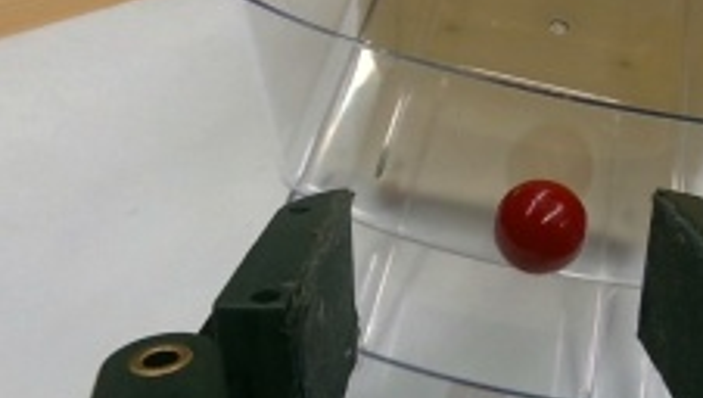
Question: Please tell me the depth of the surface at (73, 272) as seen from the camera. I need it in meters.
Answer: 0.255 m

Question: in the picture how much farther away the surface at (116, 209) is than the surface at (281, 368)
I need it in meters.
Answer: 0.200 m

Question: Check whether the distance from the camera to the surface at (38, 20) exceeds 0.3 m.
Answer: Yes

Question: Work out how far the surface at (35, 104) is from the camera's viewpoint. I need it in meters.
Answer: 0.331 m

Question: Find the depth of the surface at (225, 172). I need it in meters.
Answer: 0.298 m

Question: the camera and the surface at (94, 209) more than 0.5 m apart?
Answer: No

